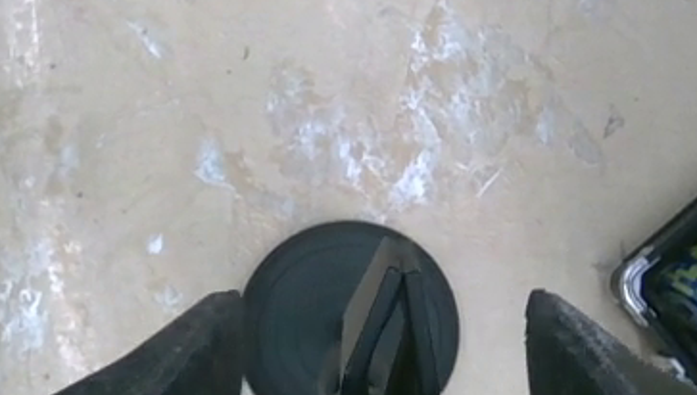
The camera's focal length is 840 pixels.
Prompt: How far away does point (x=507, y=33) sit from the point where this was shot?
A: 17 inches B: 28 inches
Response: A

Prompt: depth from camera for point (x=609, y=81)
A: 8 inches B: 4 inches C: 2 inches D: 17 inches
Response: D

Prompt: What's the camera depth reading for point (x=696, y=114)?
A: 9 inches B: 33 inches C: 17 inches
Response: C

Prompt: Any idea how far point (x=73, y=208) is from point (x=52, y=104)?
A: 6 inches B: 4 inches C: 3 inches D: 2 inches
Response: D

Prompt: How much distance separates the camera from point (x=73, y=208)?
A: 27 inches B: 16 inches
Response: B

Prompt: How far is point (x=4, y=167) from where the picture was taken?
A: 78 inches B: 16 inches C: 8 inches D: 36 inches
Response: B

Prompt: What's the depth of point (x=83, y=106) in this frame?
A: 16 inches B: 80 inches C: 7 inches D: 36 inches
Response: A

